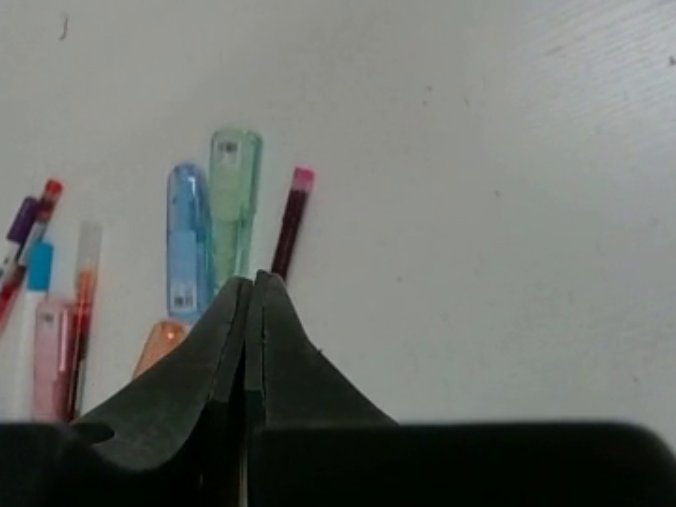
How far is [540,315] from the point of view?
0.325 m

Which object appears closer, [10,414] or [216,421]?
[216,421]

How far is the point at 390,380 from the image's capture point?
356 millimetres

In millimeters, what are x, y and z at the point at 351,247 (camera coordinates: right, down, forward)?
(6, -3, 364)

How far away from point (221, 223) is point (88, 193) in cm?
10.9

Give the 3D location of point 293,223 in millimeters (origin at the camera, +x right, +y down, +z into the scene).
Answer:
(-23, -15, 371)

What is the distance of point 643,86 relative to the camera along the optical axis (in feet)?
1.003

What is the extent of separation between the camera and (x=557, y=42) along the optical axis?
1.050 feet

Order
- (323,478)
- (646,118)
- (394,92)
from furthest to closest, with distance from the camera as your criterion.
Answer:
(394,92) → (646,118) → (323,478)

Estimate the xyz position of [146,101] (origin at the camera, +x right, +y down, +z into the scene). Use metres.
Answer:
(-0.112, -0.089, 0.421)

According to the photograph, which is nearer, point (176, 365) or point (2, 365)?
point (176, 365)

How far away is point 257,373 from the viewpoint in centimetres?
9.5

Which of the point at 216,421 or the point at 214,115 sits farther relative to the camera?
the point at 214,115

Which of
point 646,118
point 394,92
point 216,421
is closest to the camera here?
point 216,421

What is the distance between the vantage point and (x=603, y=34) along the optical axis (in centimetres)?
31.2

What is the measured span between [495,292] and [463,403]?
5.2 cm

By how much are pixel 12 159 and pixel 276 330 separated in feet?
1.382

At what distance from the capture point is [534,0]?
0.324 meters

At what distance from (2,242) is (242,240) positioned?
19.4 centimetres

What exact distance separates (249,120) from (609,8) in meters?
0.181

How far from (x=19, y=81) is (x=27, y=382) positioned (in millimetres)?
196

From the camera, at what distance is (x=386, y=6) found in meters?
0.354

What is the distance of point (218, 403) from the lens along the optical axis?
0.278ft
